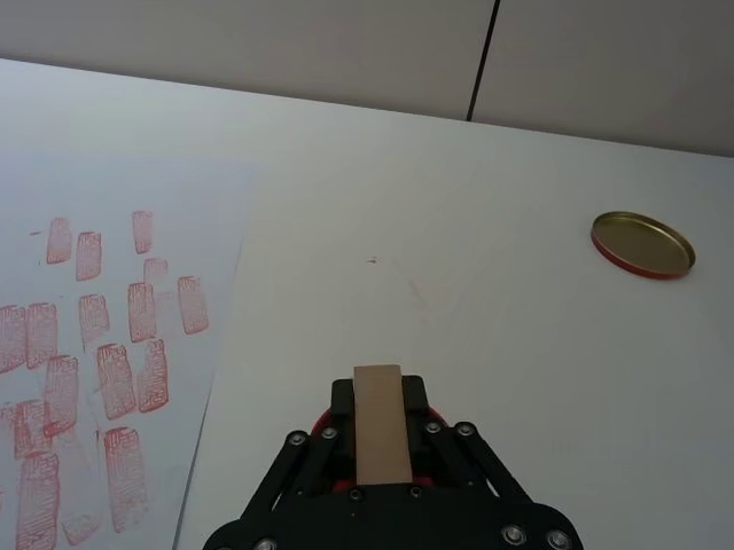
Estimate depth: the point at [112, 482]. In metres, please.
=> About 0.175 metres.
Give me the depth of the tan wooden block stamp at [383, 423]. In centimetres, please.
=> Maybe 14.7 centimetres.
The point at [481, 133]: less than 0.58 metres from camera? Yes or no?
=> yes
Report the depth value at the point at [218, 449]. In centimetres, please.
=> 18.9 centimetres from the camera.
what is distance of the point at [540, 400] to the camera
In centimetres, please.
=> The camera is 21.9 centimetres from the point at [540, 400].
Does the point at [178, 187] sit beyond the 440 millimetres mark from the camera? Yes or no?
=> no
